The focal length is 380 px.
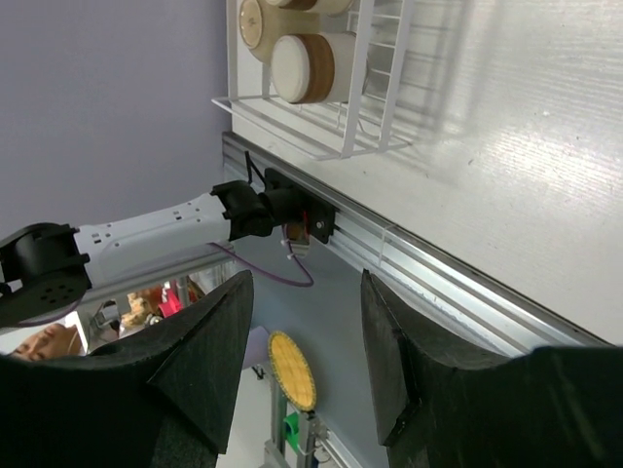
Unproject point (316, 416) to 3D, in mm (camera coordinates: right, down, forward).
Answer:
(-4, 403, 831)

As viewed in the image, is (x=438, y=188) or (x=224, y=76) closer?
(x=438, y=188)

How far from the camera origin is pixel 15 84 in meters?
0.604

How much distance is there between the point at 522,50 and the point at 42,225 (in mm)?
540

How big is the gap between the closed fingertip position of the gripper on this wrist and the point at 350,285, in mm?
475

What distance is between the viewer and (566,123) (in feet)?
1.044

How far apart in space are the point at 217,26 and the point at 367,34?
529mm

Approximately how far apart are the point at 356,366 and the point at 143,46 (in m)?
0.685

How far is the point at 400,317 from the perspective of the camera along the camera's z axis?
0.314ft

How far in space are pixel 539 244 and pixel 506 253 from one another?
35 millimetres

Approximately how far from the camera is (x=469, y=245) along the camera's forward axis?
0.423 m

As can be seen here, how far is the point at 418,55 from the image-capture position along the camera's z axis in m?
0.415

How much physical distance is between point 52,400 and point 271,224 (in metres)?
0.572

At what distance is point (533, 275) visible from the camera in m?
0.372

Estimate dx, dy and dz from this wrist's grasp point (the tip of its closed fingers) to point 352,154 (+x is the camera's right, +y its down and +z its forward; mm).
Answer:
(41, -99, 248)

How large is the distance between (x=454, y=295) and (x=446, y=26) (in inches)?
11.58

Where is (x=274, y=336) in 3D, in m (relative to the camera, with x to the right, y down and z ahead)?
(-0.101, 0.235, 0.859)

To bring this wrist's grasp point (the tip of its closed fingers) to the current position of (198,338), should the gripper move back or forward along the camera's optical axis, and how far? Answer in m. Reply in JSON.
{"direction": "back", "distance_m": 0.065}

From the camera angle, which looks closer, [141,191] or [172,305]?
[141,191]

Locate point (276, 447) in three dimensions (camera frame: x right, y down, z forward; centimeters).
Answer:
(-11.3, 57.7, 102.1)

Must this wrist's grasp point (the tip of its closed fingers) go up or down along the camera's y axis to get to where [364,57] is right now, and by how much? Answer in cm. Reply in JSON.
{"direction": "up", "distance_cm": 17.7}

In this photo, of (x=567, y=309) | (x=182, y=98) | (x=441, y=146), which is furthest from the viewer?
(x=182, y=98)

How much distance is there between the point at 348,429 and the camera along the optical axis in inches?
28.90

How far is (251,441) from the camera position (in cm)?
218.2

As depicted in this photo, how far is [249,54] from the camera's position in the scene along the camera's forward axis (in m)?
0.690

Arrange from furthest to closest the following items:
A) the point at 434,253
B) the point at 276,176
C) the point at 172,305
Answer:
the point at 172,305, the point at 276,176, the point at 434,253
